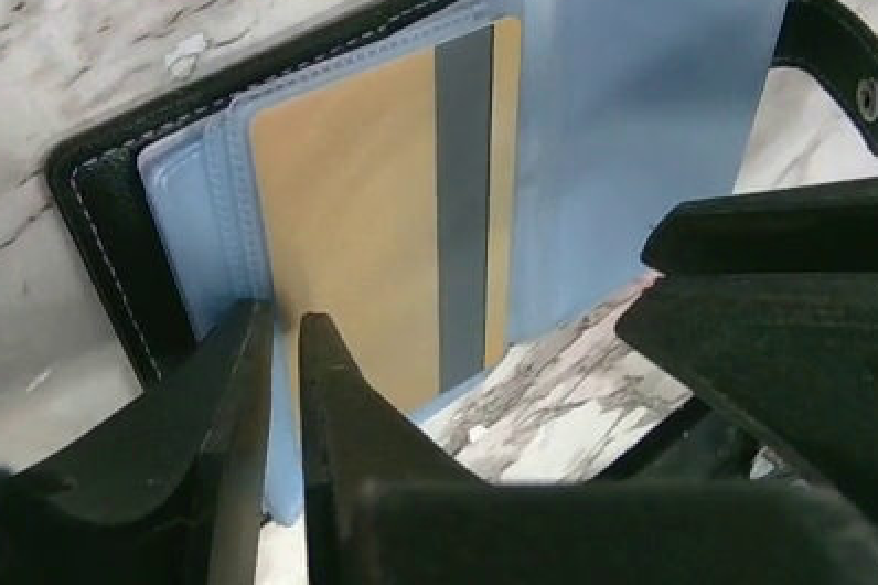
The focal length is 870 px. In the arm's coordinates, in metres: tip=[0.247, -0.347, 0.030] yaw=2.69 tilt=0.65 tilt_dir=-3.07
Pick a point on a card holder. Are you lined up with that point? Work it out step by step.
Card holder: pixel (184, 142)
Spot straight below the gripper: (237, 292)
Offset right in the picture ≈ -0.010 m
Offset up in the picture ≈ 0.036 m
Picture right, in the arm's axes = (cos(yaw), sin(yaw)) = (cos(2.69), sin(2.69)) = (-0.900, 0.436)
Picture up, in the arm's axes = (-sin(yaw), cos(yaw)) = (-0.436, -0.900)
Move = offset right × picture right + offset up × picture up = -0.010 × (-0.900, 0.436) + 0.036 × (-0.436, -0.900) = (-0.007, -0.037) m
Goal = tip + move = (0.247, -0.347) + (-0.007, -0.037) = (0.240, -0.384) m
Distance to move = √((-0.007)² + (-0.037)²) = 0.038 m
Lined up (within 0.02 m)? 0.038 ≥ 0.02, so no
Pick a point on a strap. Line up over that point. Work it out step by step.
Strap: pixel (826, 43)
Spot straight below the gripper: (237, 292)
Offset right in the picture ≈ 0.142 m
Offset up in the picture ≈ 0.026 m
Picture right, in the arm's axes = (cos(yaw), sin(yaw)) = (cos(2.69), sin(2.69)) = (-0.900, 0.436)
Picture up, in the arm's axes = (-sin(yaw), cos(yaw)) = (-0.436, -0.900)
Move = offset right × picture right + offset up × picture up = 0.142 × (-0.900, 0.436) + 0.026 × (-0.436, -0.900) = (-0.139, 0.039) m
Goal = tip + move = (0.247, -0.347) + (-0.139, 0.039) = (0.108, -0.308) m
Distance to move = √((-0.139)² + 0.039²) = 0.144 m
Lined up already (within 0.02 m)? 0.144 ≥ 0.02, so no
